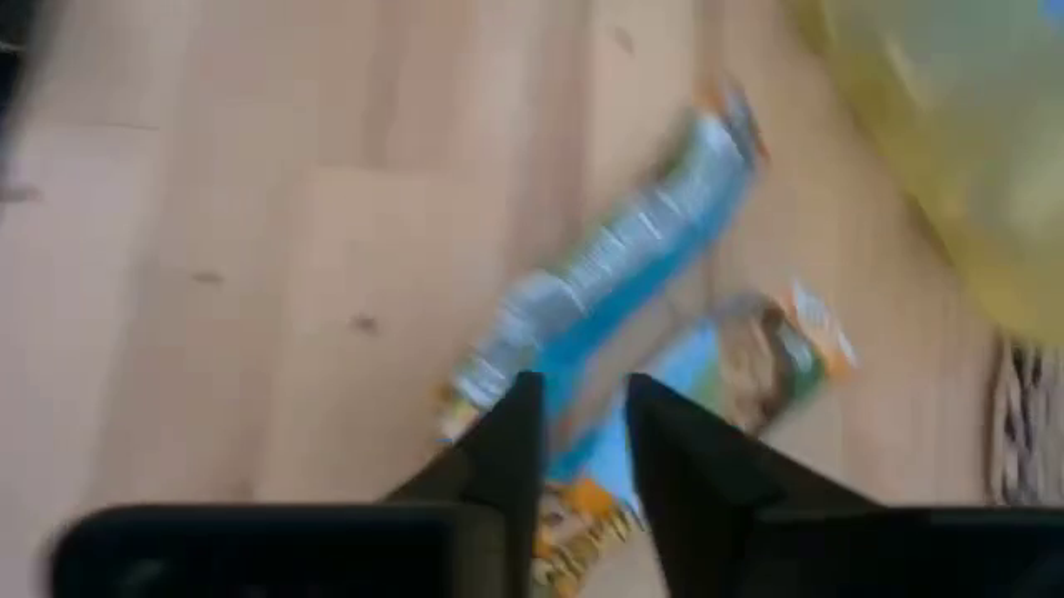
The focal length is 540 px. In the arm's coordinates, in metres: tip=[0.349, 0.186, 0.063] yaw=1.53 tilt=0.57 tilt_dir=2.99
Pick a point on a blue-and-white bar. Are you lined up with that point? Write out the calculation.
Blue-and-white bar: at (615, 273)
Where the gripper would land: (552, 401)
Offset right in the image ~ 0.018 m
Offset up in the image ~ 0.040 m
Image right, in the arm's axes = (cos(yaw), sin(yaw)) = (cos(1.53), sin(1.53)) = (0.041, 0.999)
Image up, in the arm's axes = (-sin(yaw), cos(yaw)) = (-0.999, 0.041)
Move = offset right * image right + offset up * image up = 0.018 * (0.041, 0.999) + 0.040 * (-0.999, 0.041) = (-0.039, 0.020) m
Target = tip + move = (0.349, 0.186) + (-0.039, 0.020) = (0.310, 0.206) m
Length of the move = sqrt((-0.039)**2 + 0.020**2) = 0.044 m
Lined up (within 0.02 m)? 0.044 >= 0.02, so no
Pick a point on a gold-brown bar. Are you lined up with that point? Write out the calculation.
Gold-brown bar: at (757, 359)
Where the gripper would land: (552, 401)
Offset right in the image ~ 0.072 m
Offset up in the image ~ 0.015 m
Image right, in the arm's axes = (cos(yaw), sin(yaw)) = (cos(1.53), sin(1.53)) = (0.041, 0.999)
Image up, in the arm's axes = (-sin(yaw), cos(yaw)) = (-0.999, 0.041)
Move = offset right * image right + offset up * image up = 0.072 * (0.041, 0.999) + 0.015 * (-0.999, 0.041) = (-0.012, 0.073) m
Target = tip + move = (0.349, 0.186) + (-0.012, 0.073) = (0.337, 0.259) m
Length of the move = sqrt((-0.012)**2 + 0.073**2) = 0.074 m
Lined up (within 0.02 m)? 0.074 >= 0.02, so no
